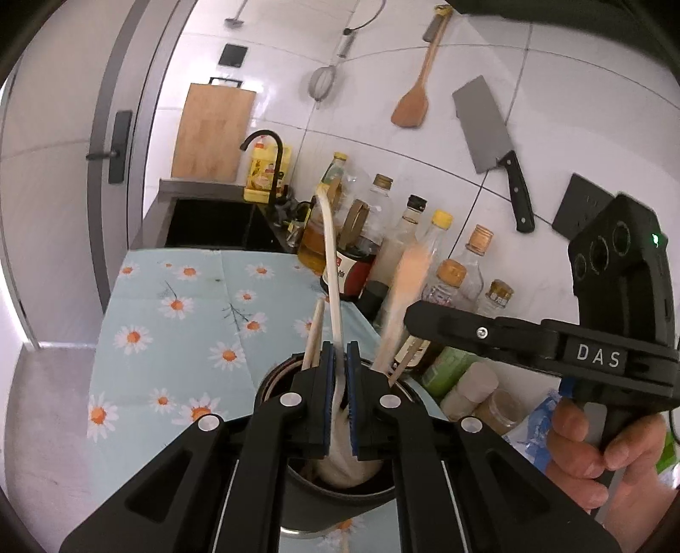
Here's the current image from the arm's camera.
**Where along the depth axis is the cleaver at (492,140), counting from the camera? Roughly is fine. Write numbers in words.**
thirteen inches

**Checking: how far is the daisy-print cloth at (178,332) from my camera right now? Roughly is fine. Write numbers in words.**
thirteen inches

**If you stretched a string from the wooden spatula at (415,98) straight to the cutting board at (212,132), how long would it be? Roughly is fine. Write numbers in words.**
twenty-seven inches

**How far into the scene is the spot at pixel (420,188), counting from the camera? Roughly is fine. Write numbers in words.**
eighteen inches

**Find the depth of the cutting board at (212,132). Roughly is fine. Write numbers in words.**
twenty-nine inches

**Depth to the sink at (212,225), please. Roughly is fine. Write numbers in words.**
thirty-four inches

